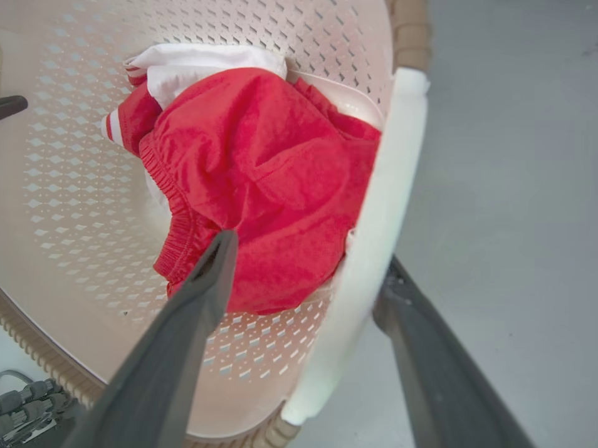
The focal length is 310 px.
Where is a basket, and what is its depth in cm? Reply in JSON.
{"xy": [52, 217], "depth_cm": 26.9}
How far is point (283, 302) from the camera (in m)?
0.225
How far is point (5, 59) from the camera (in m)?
0.221
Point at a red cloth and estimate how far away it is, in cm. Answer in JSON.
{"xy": [259, 158], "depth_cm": 20.7}
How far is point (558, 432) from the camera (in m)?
0.207
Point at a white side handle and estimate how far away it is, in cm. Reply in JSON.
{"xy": [409, 121], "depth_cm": 8.9}
